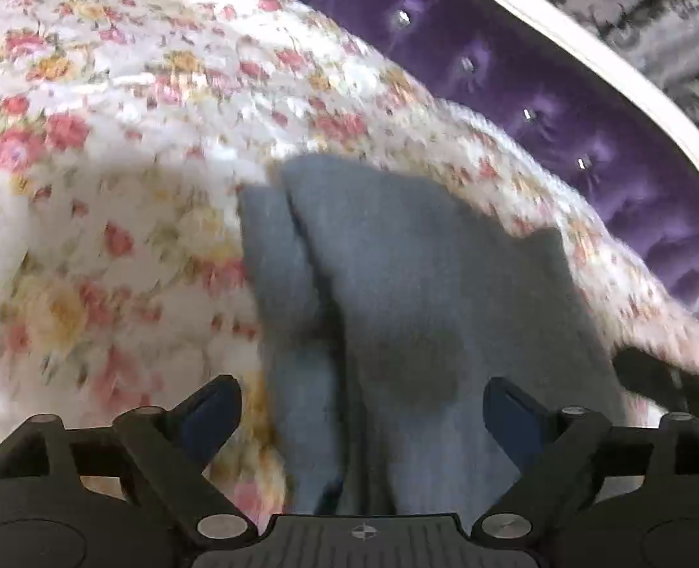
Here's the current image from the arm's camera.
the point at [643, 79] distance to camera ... 47.0 cm
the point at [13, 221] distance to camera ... 14.6 cm
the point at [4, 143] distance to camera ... 15.6 cm
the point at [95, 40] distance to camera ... 22.3 cm
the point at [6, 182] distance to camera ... 15.0 cm
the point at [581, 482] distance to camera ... 7.1 cm
